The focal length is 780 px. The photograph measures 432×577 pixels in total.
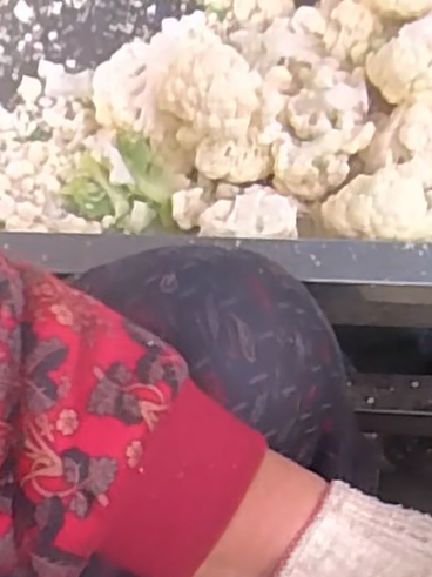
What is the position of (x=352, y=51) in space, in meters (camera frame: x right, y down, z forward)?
(0.104, -0.179, 0.589)

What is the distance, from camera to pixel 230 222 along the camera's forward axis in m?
0.515

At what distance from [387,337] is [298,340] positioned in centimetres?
43.3

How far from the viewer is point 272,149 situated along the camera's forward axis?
56.0 cm

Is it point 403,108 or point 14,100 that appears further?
point 14,100

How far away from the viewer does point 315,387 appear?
1.257ft

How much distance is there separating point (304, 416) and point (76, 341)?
131 millimetres

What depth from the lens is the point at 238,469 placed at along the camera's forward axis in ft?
1.018

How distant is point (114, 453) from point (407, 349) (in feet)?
1.835

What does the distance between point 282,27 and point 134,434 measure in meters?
0.420

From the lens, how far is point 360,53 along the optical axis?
0.586 meters

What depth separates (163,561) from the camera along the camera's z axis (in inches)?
12.04

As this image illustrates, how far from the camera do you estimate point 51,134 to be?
0.628 metres

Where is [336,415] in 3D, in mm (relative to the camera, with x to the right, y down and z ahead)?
(65, 69, 413)

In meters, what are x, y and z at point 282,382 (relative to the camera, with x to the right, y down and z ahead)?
(0.032, 0.045, 0.370)

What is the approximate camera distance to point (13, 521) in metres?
0.298

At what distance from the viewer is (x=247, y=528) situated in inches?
11.56

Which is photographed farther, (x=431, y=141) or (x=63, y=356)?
(x=431, y=141)

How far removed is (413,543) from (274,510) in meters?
0.054

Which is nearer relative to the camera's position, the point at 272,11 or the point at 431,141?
the point at 431,141

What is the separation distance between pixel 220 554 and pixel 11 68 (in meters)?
0.530

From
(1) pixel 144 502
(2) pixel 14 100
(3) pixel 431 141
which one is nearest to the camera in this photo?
(1) pixel 144 502

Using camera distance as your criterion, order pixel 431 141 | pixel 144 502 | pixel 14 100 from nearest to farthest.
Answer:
pixel 144 502
pixel 431 141
pixel 14 100
